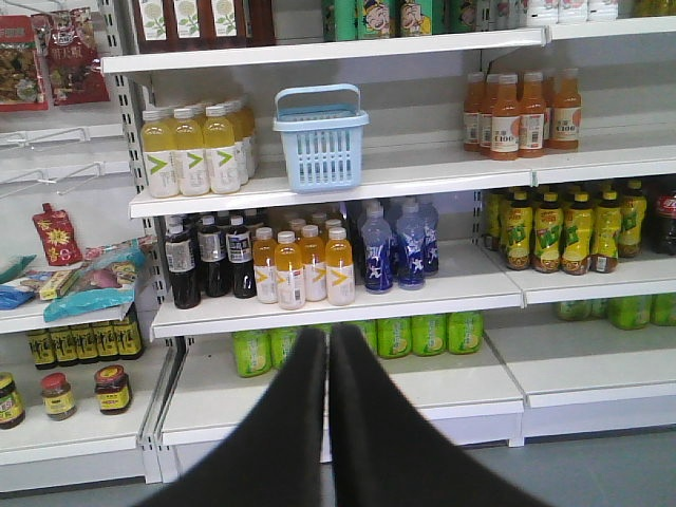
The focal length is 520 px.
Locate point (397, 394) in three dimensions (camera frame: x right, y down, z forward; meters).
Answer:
(0.012, 0.026, 0.085)

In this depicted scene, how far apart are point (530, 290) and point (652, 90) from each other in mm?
705

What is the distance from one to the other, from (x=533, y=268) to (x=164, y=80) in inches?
42.75

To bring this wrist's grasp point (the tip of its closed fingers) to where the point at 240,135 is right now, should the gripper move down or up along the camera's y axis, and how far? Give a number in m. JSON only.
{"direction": "up", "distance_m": 0.250}

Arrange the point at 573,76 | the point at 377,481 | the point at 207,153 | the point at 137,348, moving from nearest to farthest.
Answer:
the point at 377,481, the point at 207,153, the point at 573,76, the point at 137,348

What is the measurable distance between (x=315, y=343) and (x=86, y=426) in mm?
1383

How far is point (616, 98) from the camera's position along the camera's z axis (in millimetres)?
1456

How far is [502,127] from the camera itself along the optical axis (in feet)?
4.042

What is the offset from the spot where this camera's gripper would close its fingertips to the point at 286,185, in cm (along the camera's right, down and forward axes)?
(-8.9, -13.9, 106.2)

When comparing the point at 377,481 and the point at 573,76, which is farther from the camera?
the point at 573,76

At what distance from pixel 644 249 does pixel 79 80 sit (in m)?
1.532

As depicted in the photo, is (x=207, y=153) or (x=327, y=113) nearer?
(x=207, y=153)

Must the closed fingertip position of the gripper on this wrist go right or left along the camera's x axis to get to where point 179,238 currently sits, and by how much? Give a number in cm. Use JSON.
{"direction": "left", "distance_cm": 35.1}

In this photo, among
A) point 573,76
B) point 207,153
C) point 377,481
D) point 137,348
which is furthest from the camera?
point 137,348

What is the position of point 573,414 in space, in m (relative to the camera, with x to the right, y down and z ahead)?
(0.619, 0.454, 1.317)

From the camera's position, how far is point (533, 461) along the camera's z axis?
1.281 meters

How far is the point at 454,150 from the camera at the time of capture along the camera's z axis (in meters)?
1.408

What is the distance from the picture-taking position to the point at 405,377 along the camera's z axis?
138.3 centimetres

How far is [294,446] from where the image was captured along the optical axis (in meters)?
0.071

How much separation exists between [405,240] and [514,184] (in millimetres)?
280

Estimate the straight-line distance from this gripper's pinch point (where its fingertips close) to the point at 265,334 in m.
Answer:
1.312

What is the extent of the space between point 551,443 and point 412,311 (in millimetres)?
511

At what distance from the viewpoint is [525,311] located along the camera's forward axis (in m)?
1.644

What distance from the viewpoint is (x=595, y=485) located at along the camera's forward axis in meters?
1.196

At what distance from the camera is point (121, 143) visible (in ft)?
4.591

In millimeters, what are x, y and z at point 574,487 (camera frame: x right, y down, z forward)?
(565, 579, 1197)

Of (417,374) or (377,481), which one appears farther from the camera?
(417,374)
